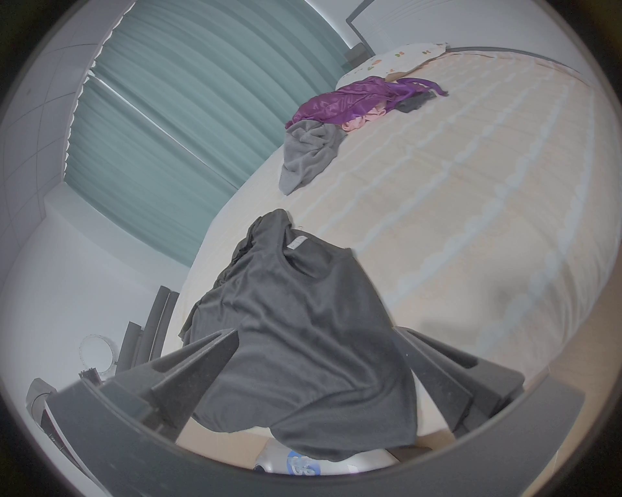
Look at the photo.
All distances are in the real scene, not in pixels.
The vector from the spot at <240, 172> to the spot at <344, 366> has a length of 178.2 centimetres.
Looking at the spot at <411, 148> and the spot at <378, 110>, the one further back is the spot at <378, 110>.
Relative to the camera, the spot at <415, 174> sits at a depth of 19.3 centimetres.
